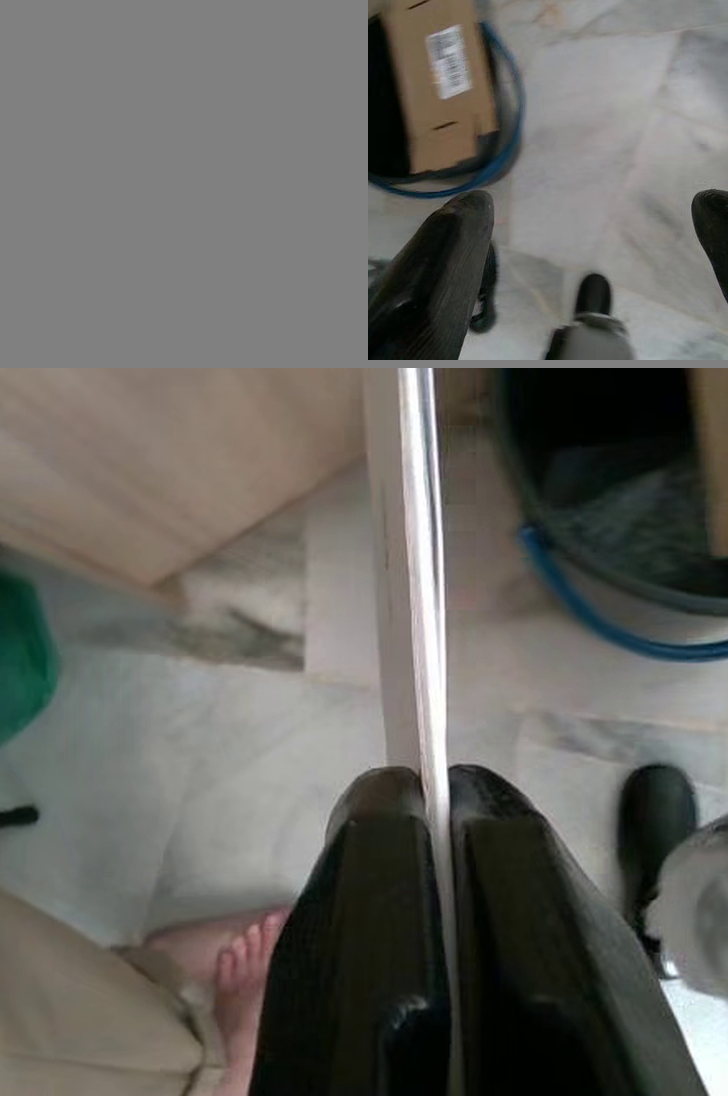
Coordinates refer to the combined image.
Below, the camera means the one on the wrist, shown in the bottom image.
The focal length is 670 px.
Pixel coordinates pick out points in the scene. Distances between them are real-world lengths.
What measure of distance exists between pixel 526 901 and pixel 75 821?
852 millimetres

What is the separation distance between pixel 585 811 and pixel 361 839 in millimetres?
603

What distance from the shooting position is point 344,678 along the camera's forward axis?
2.314 ft

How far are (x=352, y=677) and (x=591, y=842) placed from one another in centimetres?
28.8

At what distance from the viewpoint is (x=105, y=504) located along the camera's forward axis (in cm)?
49.2

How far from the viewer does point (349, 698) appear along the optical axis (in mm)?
703

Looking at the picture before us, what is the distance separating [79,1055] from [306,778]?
0.395 metres

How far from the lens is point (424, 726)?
0.287 feet

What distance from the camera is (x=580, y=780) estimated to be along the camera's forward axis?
633 mm

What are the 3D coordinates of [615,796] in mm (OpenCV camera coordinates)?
(236, 61, 623)

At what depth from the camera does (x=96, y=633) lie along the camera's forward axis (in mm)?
824

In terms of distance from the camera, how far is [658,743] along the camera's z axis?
0.616 metres

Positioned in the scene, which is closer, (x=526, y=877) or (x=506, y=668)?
(x=526, y=877)

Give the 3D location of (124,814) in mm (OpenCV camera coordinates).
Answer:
(-283, 98, 798)

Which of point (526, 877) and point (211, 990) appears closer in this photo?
point (526, 877)

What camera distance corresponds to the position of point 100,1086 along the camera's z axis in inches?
14.44
